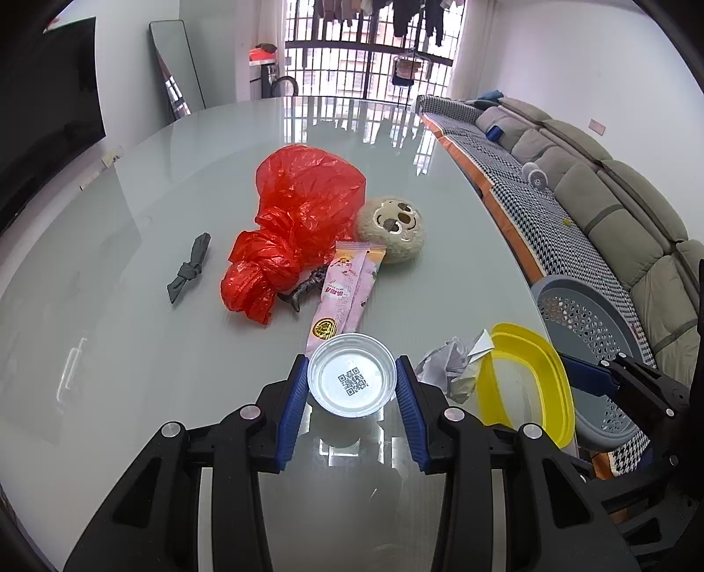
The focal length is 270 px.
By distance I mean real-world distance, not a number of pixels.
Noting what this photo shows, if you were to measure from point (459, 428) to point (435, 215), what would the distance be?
0.293 metres

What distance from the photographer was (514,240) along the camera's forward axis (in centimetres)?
98.3

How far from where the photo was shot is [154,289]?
8.03 inches

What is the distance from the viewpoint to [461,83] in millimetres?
2527

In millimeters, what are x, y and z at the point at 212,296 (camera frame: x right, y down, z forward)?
(-119, 1, 207)

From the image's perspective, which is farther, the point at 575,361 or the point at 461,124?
the point at 461,124

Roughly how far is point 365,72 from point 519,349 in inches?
158.25

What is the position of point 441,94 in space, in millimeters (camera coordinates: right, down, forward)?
(1268, -2830, 2896)

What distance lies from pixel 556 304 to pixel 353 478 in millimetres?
398

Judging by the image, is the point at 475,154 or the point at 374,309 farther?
the point at 475,154

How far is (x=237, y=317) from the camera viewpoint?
0.197 meters

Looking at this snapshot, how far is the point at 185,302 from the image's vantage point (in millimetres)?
199

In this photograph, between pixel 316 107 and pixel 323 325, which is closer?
pixel 323 325

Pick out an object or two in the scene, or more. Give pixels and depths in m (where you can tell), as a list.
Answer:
- glass table (131, 308)
- paper (448, 365): 0.119 m
- grey knotted cloth (189, 268): 0.200 m
- sofa (593, 198)
- clear round plastic lid (352, 380)
- pink wrapper (347, 290): 0.181 m

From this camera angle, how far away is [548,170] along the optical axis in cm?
128.3

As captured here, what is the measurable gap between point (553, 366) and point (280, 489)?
178 mm

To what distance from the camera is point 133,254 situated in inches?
9.05

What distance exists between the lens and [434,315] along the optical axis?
8.54 inches
